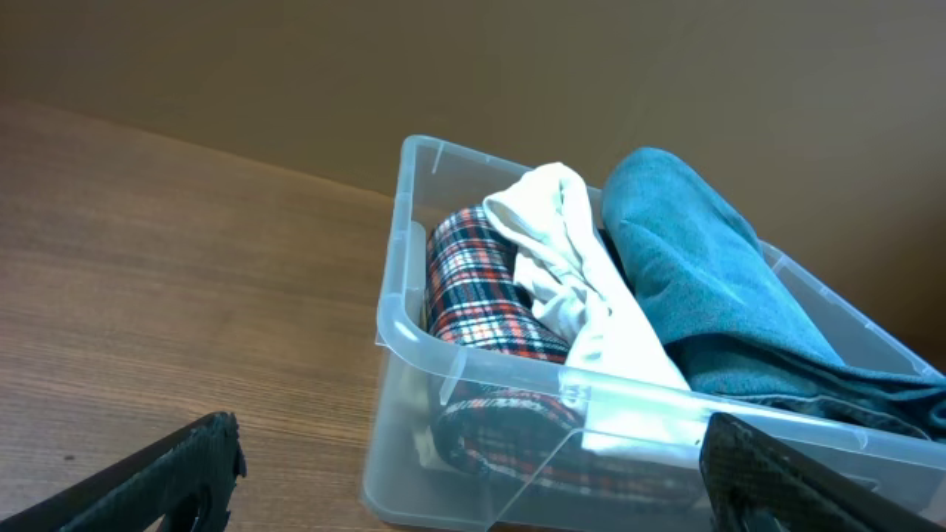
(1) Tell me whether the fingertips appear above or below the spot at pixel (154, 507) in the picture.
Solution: Above.
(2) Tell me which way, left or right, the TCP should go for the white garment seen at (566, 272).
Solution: Right.
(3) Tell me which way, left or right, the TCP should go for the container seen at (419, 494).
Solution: Left.
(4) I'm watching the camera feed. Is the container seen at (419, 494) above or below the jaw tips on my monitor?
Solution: Below.
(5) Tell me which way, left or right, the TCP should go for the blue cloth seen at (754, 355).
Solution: Right.
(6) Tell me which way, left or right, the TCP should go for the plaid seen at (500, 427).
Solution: Right.
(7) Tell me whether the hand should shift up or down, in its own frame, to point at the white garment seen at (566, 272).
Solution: Down.
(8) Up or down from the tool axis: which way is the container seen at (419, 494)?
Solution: Down.
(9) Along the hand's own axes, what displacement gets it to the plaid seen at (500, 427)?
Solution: Right: 1.2 centimeters, down: 8.3 centimeters and forward: 8.7 centimeters.
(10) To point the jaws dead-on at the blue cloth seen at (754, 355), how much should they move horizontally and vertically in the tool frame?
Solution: Right: 15.1 centimeters and down: 8.3 centimeters.
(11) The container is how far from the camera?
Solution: 24.3 centimeters.
